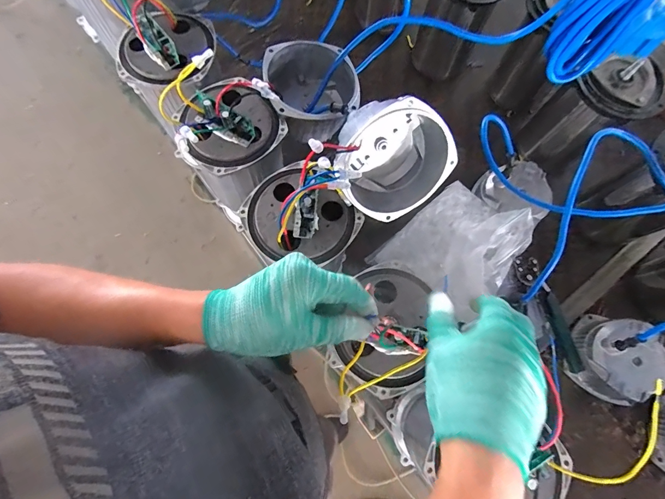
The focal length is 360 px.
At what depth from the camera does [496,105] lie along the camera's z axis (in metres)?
0.790

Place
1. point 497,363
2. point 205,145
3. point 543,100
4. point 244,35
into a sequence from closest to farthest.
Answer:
point 497,363 < point 205,145 < point 543,100 < point 244,35

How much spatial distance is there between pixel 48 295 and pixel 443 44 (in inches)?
31.54

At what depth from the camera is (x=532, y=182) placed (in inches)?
25.48

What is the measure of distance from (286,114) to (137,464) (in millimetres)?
417

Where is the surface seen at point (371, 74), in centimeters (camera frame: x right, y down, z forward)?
(9.2, -41.1, 84.3)

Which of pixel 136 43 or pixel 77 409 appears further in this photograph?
pixel 136 43

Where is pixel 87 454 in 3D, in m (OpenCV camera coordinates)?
(-0.125, 0.105, 0.183)

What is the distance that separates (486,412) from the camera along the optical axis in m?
0.239

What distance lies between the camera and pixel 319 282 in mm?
295

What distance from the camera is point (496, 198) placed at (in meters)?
0.639

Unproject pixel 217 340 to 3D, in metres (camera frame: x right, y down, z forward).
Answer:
(-0.095, 0.075, 0.294)

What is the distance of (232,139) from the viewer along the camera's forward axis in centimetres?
46.1

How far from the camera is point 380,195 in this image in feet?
1.572

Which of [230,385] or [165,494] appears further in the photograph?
[230,385]

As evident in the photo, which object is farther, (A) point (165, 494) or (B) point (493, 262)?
(B) point (493, 262)

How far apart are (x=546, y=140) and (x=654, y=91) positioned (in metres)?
0.164

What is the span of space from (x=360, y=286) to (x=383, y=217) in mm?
173

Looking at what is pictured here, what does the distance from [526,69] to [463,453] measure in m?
0.728

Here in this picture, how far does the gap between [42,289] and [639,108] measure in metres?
0.786

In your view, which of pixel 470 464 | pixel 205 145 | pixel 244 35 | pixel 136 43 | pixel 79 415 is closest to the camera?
pixel 79 415

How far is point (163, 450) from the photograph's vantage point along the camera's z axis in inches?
8.65

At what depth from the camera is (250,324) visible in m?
0.290
